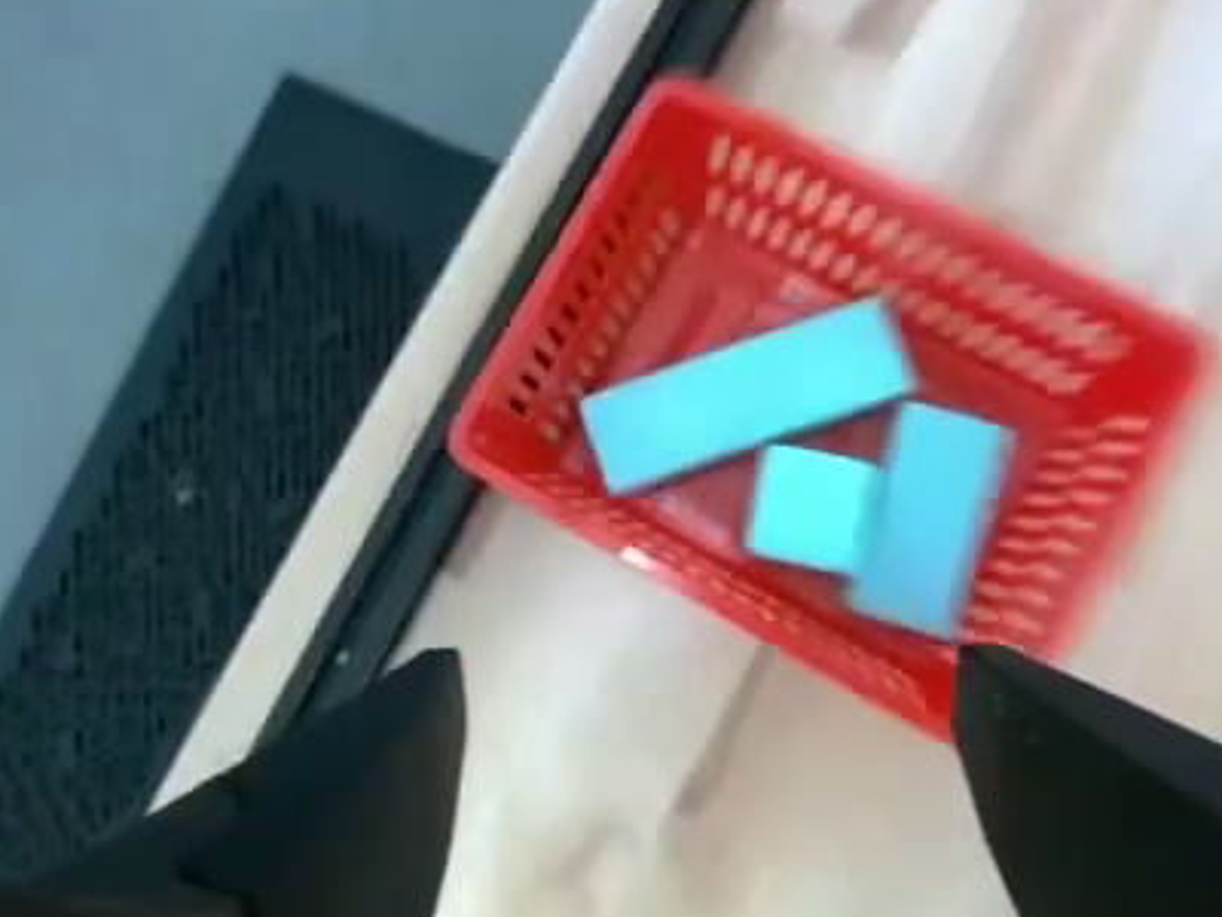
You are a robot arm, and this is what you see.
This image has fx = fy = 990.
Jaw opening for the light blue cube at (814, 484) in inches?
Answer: 1.2 inches
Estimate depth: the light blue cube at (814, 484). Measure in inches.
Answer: 10.2 inches
